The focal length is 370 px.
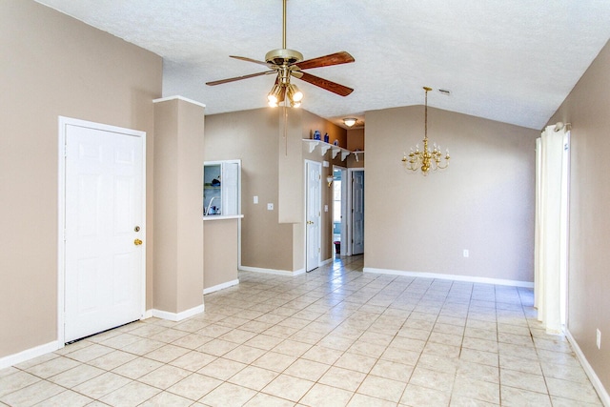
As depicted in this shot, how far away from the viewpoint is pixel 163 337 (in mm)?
3492

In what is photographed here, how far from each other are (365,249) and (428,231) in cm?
115

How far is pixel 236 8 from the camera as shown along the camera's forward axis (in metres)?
3.06

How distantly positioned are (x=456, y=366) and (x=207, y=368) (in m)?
1.97

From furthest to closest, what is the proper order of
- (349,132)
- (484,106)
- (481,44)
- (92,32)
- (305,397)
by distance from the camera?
(349,132) > (484,106) > (92,32) > (481,44) > (305,397)

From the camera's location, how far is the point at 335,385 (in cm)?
262

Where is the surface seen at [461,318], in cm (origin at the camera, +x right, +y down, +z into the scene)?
(175, 129, 411)

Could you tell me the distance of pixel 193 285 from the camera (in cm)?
418

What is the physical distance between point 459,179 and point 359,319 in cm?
317

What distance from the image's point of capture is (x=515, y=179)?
563 centimetres

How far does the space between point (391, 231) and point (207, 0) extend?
467 centimetres

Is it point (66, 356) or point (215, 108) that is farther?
point (215, 108)

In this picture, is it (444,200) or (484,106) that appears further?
(444,200)

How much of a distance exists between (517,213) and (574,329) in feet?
8.74

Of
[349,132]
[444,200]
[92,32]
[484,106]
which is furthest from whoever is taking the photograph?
[349,132]

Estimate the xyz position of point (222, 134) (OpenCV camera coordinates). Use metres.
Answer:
(-1.52, -1.26, 6.76)

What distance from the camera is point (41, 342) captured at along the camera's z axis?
308cm

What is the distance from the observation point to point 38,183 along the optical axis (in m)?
3.04

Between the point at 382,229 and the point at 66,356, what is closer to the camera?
the point at 66,356

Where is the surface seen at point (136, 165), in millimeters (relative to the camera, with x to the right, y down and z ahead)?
(-1775, -402, 3883)

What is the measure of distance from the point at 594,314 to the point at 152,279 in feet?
13.3

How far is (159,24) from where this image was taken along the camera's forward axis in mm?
3359

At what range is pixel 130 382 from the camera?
2635 mm
